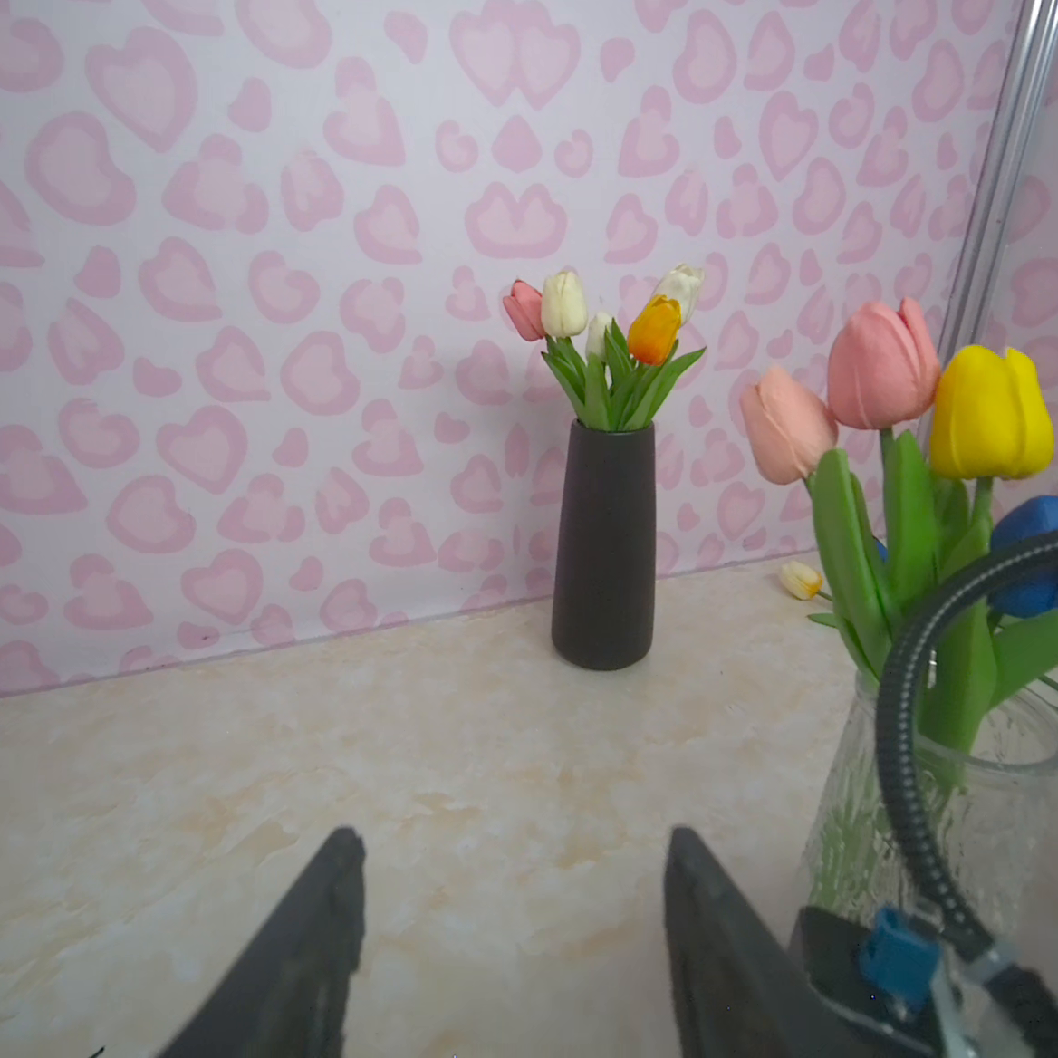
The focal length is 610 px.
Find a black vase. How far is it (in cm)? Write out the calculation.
Location: (606, 553)
Edge pixels: (600, 670), (612, 432)
Size in pixels = √((612 - 600)² + (670 - 432)²) = 238 px
Actual size ≈ 20.6 cm
Distance from the camera = focal length · actual size / size in pixels = 610 · 20.6 / 238 = 52.8 cm
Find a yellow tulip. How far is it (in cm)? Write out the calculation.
Location: (993, 437)
Edge pixels: (992, 351), (992, 476)
Size in pixels = 476 - 351 = 125 px
Actual size ≈ 4.1 cm
Distance from the camera = focal length · actual size / size in pixels = 610 · 4.1 / 125 = 20.0 cm
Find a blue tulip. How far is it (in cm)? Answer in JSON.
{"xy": [1041, 599], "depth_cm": 21.5}
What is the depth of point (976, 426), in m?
0.205
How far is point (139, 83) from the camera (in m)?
0.460
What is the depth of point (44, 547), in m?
0.536
